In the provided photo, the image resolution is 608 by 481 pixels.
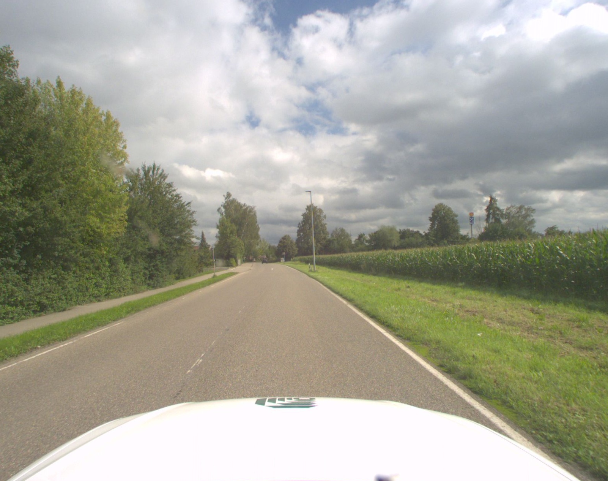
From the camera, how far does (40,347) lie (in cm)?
652

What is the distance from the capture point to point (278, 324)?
8140mm

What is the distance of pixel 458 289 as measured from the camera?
46.8 ft

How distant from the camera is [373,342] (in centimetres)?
640

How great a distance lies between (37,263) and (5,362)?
30.5 feet

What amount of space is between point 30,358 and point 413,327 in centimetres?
695

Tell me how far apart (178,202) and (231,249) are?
40403mm

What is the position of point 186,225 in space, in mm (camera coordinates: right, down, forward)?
(-9294, -1112, 28383)

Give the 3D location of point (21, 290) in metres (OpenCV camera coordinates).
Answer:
(-10.22, 1.77, 12.54)

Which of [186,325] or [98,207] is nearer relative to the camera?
[186,325]

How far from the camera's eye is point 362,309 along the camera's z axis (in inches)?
406

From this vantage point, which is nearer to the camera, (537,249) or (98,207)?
(537,249)

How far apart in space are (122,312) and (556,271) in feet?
45.3

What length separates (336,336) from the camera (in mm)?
6871

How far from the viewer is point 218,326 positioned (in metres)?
7.96

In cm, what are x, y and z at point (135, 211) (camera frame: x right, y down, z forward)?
(-1114, -187, 2351)

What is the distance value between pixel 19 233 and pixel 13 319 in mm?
3010

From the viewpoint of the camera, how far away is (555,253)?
41.5ft

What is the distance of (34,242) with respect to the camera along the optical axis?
12413 millimetres

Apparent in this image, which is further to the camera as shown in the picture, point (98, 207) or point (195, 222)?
point (195, 222)

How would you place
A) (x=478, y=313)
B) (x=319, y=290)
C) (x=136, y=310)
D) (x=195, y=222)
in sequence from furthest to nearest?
(x=195, y=222), (x=319, y=290), (x=136, y=310), (x=478, y=313)

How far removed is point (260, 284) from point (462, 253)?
1089cm

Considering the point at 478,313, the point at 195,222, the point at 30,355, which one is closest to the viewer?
the point at 30,355
